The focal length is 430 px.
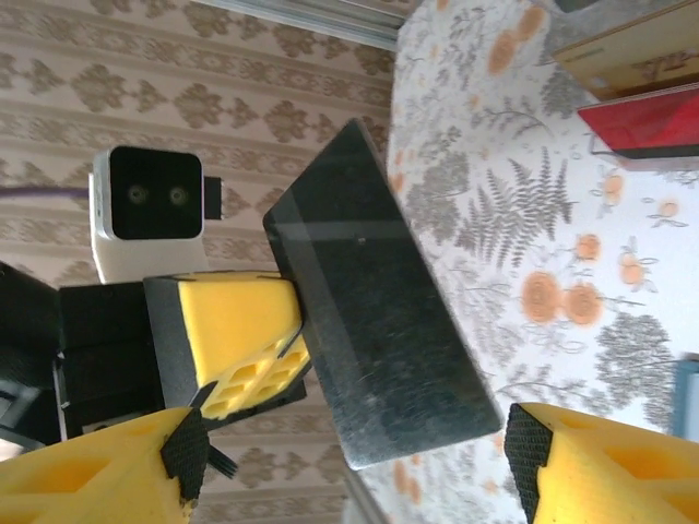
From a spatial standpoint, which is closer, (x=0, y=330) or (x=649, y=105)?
(x=0, y=330)

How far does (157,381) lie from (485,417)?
0.425 feet

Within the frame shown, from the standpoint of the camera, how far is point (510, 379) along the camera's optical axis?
0.36 meters

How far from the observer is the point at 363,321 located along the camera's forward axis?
0.12m

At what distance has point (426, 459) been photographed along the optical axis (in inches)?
18.75

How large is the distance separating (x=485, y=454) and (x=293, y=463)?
1.401ft

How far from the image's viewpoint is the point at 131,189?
0.599 feet

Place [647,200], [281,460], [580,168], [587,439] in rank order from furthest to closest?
[281,460] → [580,168] → [647,200] → [587,439]

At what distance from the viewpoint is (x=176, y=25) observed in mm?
631

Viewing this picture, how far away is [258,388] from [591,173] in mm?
266

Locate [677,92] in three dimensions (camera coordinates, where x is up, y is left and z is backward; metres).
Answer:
(0.076, -0.147, -0.190)

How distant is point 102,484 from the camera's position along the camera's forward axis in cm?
6.1

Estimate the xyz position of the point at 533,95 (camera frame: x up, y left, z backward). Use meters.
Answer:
(0.140, -0.152, -0.356)

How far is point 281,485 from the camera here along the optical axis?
0.70 metres

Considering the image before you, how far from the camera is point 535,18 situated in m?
0.36

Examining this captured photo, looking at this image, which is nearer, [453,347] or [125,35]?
[453,347]

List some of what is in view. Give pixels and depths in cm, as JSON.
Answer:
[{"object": "red box", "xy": [644, 124], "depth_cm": 22.1}]

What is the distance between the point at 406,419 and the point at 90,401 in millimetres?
126
